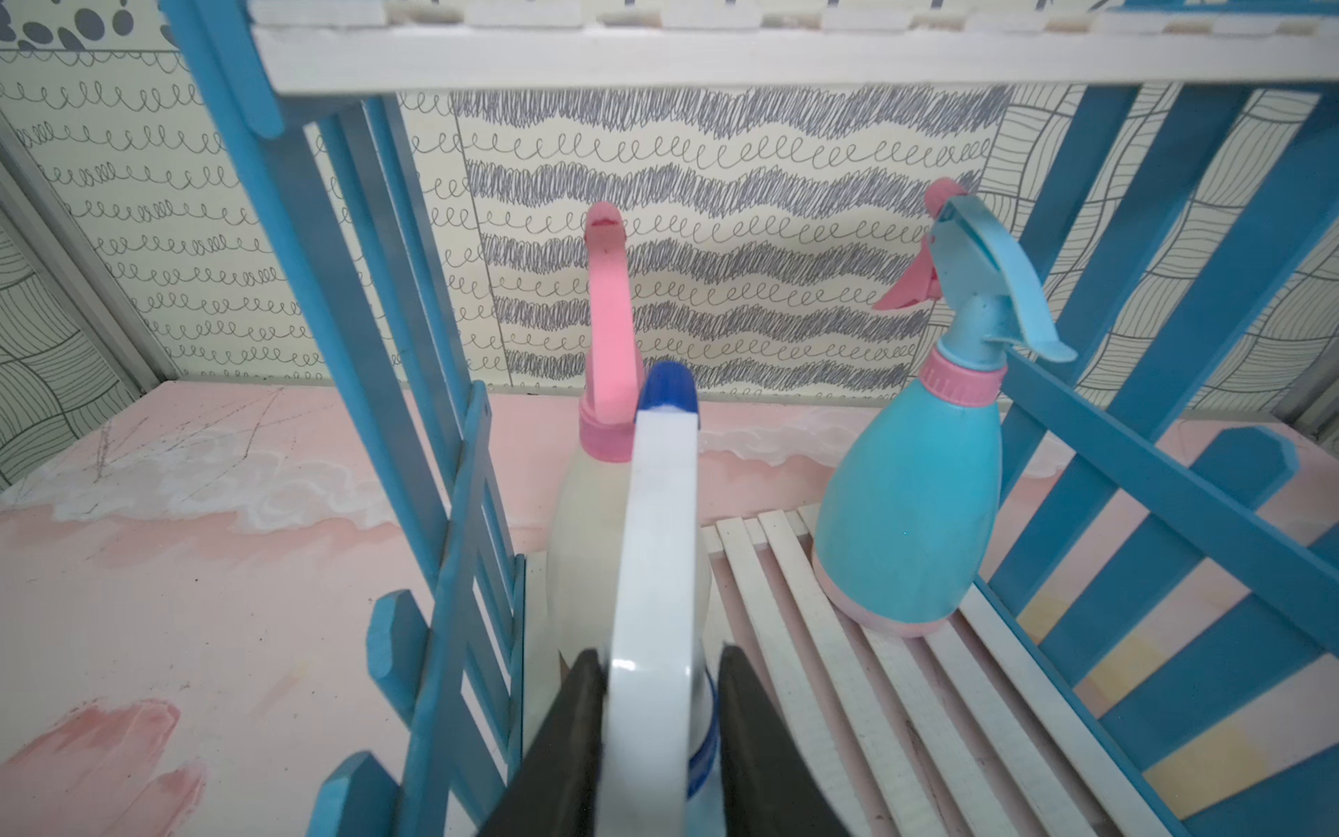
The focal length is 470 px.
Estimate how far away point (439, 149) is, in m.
0.378
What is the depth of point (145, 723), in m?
0.247
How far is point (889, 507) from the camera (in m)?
0.228
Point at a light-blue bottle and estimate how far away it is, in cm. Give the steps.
Pixel: (913, 489)
Endpoints: (847, 613), (1015, 241)
Size in pixels = √((1015 − 847)² + (613 − 241)²) = 408 px
Real size ≈ 19.2 cm
Distance from the camera = focal length × real size / size in pixels = 470 × 19.2 / 408 = 22.1 cm
